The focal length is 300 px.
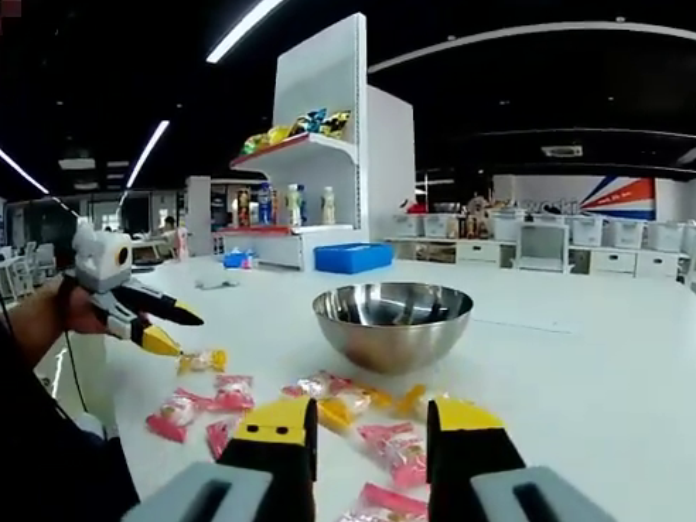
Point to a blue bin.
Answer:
[348,258]

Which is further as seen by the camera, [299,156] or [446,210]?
[446,210]

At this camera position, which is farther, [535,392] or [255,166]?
[255,166]

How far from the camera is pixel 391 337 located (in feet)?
0.924

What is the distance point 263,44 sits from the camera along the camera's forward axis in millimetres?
2400

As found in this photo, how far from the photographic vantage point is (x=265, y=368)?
37.6cm

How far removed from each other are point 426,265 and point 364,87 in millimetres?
917

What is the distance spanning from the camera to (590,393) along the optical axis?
0.749 feet

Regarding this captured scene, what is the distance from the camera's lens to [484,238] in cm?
242.4

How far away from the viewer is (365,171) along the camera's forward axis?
4.403 ft

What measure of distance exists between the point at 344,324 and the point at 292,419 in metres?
0.221

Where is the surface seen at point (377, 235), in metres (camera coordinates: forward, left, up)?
(3.104, -0.302, 0.266)

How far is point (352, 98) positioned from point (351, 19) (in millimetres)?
527

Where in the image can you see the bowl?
(393,324)

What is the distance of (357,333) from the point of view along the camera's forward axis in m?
0.292

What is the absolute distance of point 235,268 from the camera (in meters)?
1.236

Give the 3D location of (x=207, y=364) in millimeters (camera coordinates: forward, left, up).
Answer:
(361, 195, -141)

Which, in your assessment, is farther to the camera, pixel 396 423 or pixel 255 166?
pixel 255 166

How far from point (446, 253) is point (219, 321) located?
8.887ft
